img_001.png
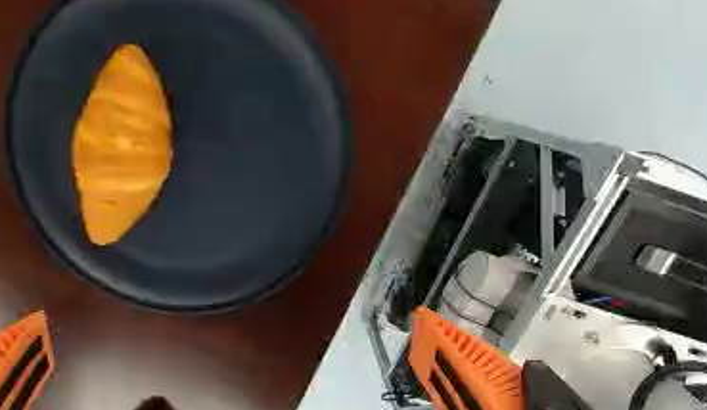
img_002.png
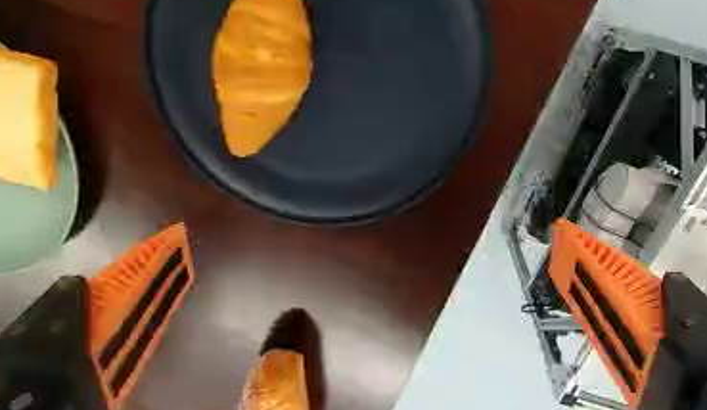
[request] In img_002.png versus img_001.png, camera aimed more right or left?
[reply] Left
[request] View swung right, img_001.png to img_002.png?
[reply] No
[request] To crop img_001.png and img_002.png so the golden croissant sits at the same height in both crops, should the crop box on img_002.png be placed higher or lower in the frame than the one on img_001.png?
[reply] Higher
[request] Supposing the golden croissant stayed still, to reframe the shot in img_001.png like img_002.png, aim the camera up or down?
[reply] Down
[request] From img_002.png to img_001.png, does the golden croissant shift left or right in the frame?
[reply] Left
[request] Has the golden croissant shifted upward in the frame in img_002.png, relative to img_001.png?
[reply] Yes
